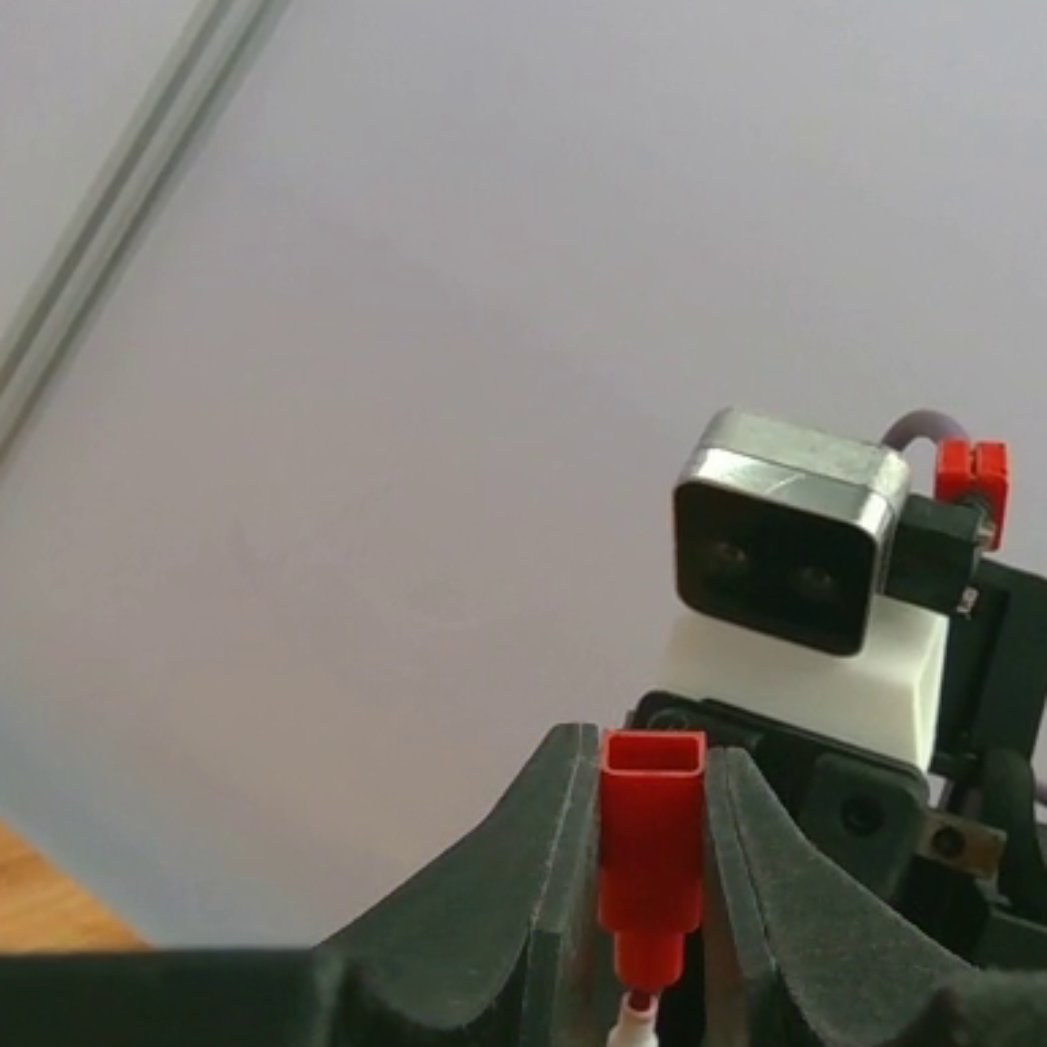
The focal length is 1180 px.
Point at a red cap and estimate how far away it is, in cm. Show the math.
Pixel: (648, 784)
Endpoints: (648, 991), (653, 733)
Apparent size = sqrt((653 - 648)^2 + (991 - 733)^2) = 258 px
True size ≈ 3.1 cm
Distance = focal length * true size / apparent size = 1180 * 3.1 / 258 = 14.2 cm
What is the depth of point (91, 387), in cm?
76.3
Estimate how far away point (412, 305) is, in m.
0.725
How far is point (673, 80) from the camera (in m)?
0.696
